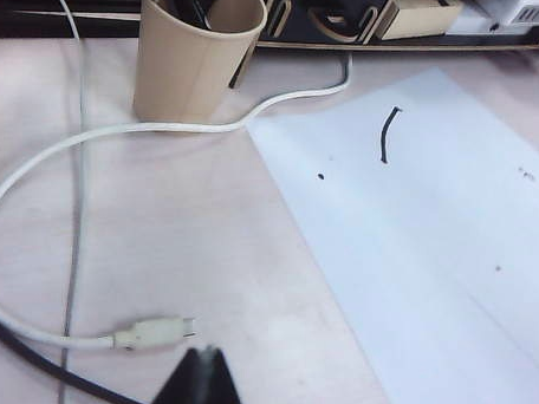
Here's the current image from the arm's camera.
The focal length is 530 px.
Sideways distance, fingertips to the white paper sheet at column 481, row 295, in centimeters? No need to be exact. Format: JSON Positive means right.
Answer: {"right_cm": 15}
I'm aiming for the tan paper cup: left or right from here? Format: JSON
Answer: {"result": "left"}
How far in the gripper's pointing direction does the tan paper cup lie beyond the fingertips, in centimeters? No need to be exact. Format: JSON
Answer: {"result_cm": 23}
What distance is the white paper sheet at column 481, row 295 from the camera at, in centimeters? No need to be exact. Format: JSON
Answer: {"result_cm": 35}
